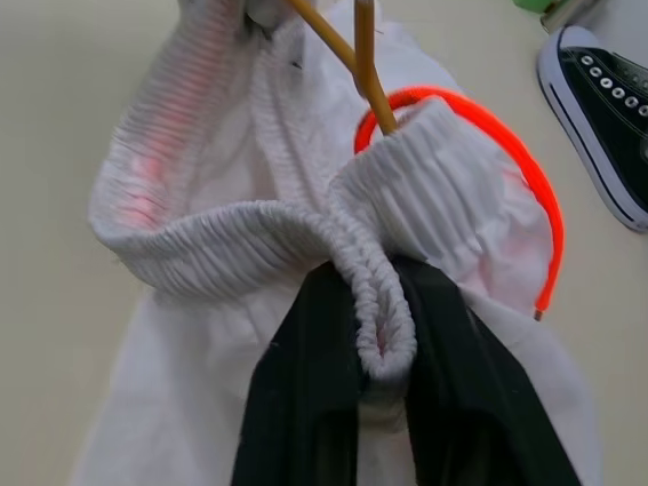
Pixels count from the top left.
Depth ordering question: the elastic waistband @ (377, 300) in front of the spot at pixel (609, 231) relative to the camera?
yes
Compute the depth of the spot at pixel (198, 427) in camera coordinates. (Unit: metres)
0.188 m or so.
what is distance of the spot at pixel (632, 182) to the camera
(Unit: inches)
About 16.8 in.
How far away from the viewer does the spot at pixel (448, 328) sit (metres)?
I'd say 0.064 m.
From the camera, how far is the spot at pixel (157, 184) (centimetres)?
13.5 cm or so.
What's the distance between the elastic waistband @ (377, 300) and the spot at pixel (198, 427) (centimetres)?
Straight line: 14.8 cm.
